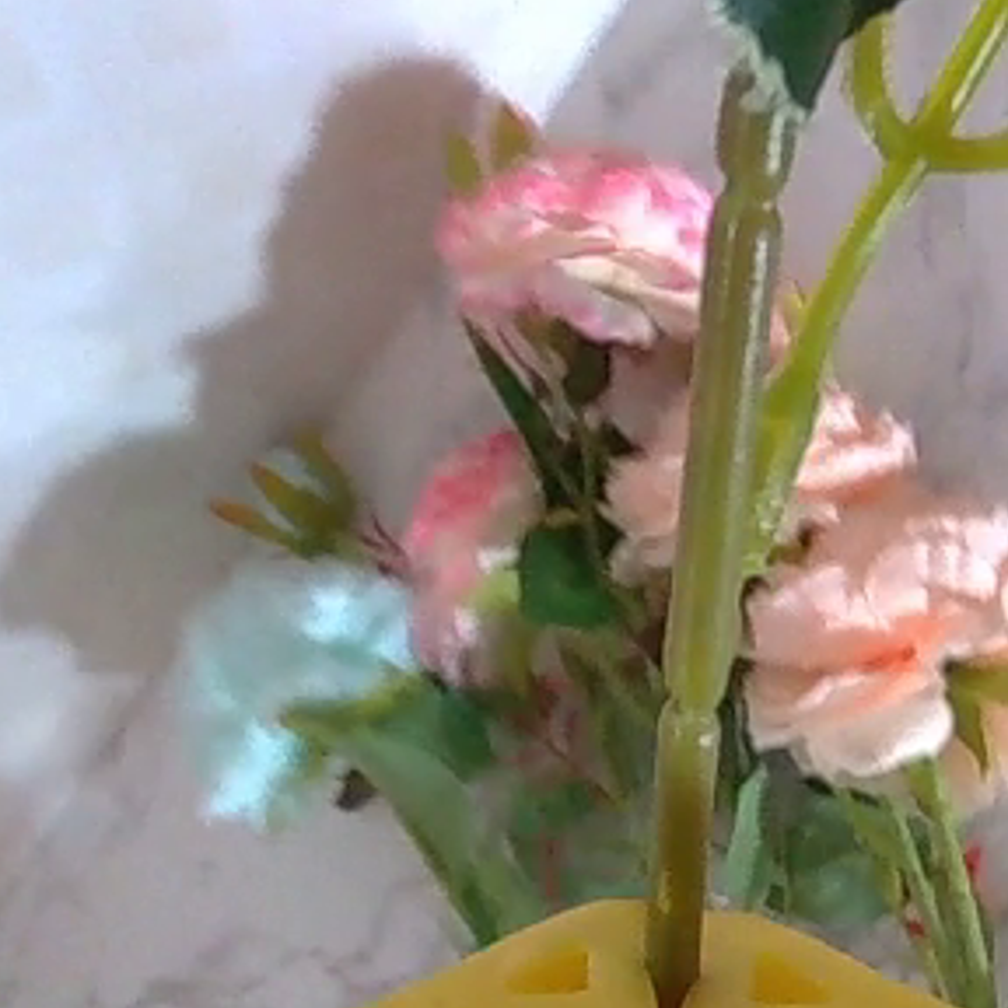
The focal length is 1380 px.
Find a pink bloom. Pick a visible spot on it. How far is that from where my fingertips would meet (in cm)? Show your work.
Where the fingertips would meet: pixel (666, 991), depth ≈ 9.3 cm
Pink bloom: pixel (484, 498), depth ≈ 33.1 cm
Forward = object depth - fingertip depth = 33.1 - 9.3 = 23.8 cm
Right of the fingertips ≈ -4.2 cm
Down from the fingertips ≈ -2.7 cm
Straight-line distance = sqrt(forward^2 + right^2 + down^2) = sqrt(23.8^2 + (-4.2)^2 + (-2.7)^2) = 24.3 cm
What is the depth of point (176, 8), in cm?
32.4
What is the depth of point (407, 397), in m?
0.434
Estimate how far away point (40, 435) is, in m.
0.378
